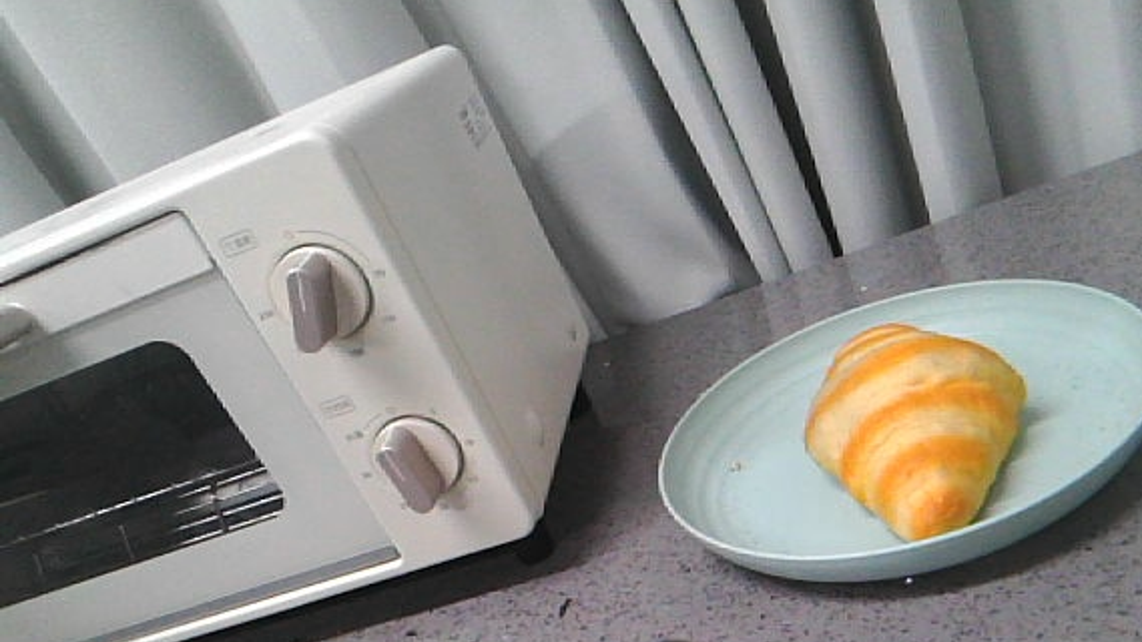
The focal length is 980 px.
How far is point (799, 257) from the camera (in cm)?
63.0
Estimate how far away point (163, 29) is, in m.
0.608
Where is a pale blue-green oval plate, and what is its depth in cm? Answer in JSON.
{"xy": [743, 484], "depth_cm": 43.0}
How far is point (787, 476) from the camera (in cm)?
42.2
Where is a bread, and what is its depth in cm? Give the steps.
Location: (916, 410)
Edge pixels: (823, 382), (998, 469)
Span in the image = sqrt((998 - 823)**2 + (469 - 382)**2) = 195 px
Physical span ~ 7.7 cm
Depth = focal length * physical span / span in the image = 980 * 7.7 / 195 = 38.7 cm
